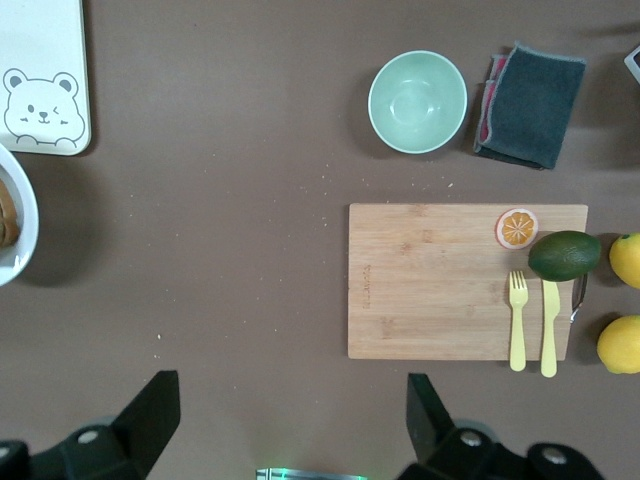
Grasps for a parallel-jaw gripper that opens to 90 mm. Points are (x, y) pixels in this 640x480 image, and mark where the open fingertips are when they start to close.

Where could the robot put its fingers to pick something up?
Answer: [[551, 285], [571, 224]]

